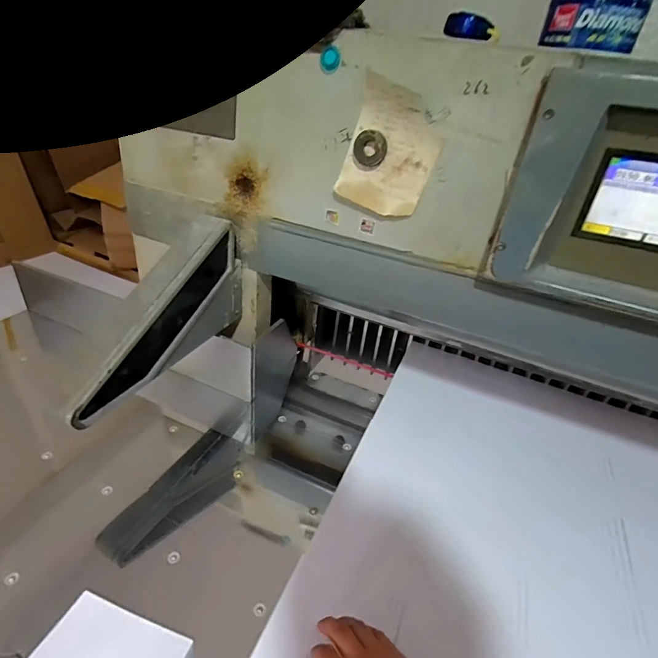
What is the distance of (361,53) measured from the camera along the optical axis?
54.1 centimetres

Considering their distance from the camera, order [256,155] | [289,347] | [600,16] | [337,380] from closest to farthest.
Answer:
1. [600,16]
2. [256,155]
3. [289,347]
4. [337,380]

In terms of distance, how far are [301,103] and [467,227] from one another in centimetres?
30.4

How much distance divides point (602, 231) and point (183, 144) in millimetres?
666

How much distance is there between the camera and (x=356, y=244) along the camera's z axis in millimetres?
654

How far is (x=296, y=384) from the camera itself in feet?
3.523

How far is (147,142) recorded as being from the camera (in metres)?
0.718

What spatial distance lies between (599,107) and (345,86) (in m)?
0.316

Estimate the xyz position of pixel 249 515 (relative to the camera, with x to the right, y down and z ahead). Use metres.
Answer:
(-0.248, 0.578, 1.237)

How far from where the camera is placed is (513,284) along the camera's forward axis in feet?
1.803

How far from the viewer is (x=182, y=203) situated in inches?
29.56

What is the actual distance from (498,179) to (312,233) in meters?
0.297

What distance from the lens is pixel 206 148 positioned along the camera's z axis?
0.681 metres

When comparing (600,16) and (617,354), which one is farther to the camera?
(617,354)

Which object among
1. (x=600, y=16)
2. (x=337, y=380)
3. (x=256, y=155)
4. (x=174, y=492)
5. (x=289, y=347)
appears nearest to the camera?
(x=600, y=16)

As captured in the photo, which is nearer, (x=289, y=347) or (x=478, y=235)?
(x=478, y=235)

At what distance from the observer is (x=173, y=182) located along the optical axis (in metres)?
0.739

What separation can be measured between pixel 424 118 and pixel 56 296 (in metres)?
0.968

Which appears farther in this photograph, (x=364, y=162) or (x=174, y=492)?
(x=174, y=492)

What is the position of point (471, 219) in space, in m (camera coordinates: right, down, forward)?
(0.203, -0.156, 0.566)

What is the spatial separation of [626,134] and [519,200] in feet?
0.413

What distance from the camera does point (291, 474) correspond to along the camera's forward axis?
1.041 metres

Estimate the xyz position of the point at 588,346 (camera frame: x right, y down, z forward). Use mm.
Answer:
(417, 28, 640)
